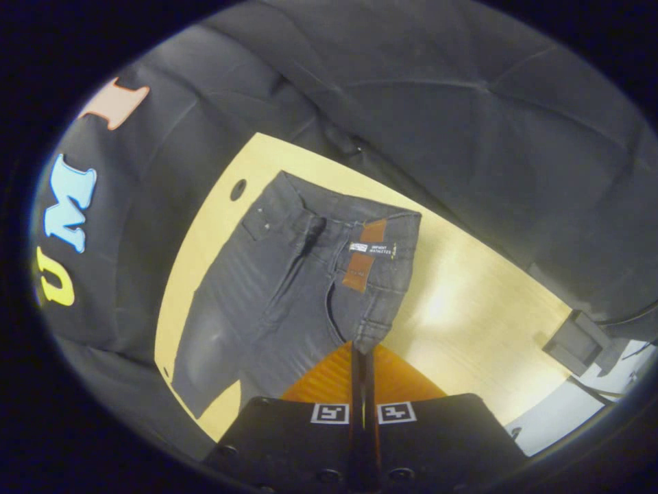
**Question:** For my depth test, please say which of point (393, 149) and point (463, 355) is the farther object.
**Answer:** point (393, 149)

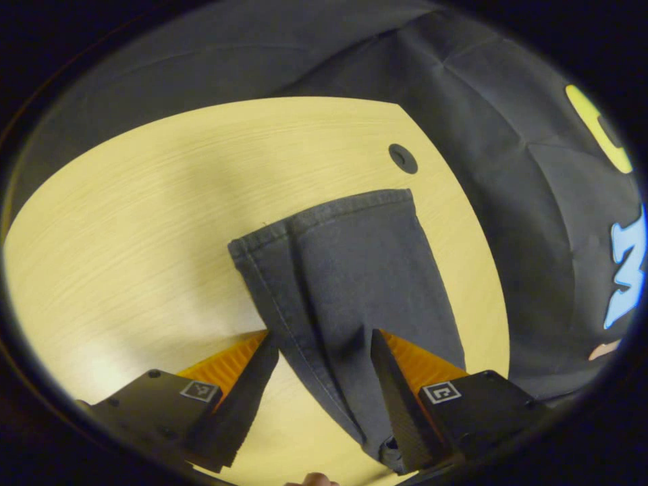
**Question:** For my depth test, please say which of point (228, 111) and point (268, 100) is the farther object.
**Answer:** point (268, 100)

